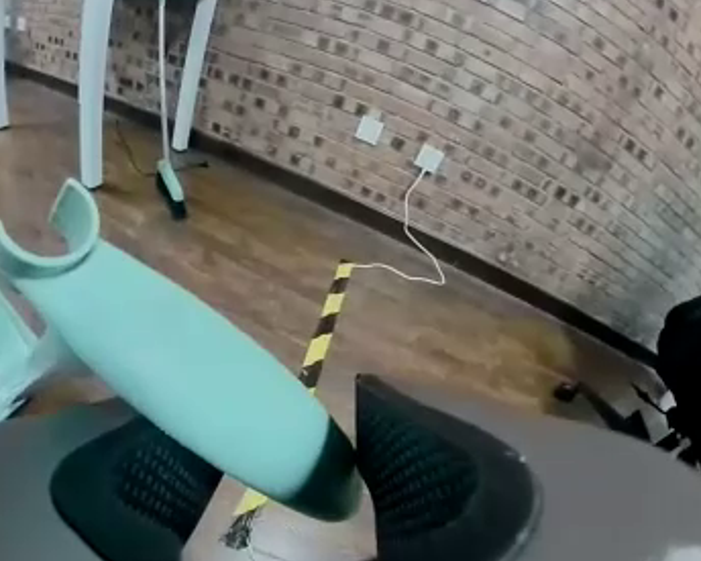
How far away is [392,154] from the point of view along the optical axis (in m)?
1.141

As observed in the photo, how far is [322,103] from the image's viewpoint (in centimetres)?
105.6

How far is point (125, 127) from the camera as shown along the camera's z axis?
1.114m

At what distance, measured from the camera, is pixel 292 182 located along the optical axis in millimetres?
1262

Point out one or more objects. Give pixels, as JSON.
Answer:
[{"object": "teal handle grip", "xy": [174, 353]}]

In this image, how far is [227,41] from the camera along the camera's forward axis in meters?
0.933

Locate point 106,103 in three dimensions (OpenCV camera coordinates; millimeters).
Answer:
(-1264, -906, 1124)

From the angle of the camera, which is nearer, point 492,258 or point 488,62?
point 488,62

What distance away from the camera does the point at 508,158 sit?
42.53 inches

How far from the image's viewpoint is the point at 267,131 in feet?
3.773

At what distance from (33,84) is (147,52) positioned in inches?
42.25

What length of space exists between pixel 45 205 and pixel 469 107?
147.2 centimetres

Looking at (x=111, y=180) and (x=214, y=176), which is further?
(x=214, y=176)

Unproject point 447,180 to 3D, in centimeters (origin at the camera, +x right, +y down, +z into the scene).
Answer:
(39.0, -38.0, 117.0)

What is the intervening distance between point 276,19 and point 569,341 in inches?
73.40

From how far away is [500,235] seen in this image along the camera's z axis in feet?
4.174

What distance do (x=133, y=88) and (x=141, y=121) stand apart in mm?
173

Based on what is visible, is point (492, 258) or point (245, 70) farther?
point (492, 258)
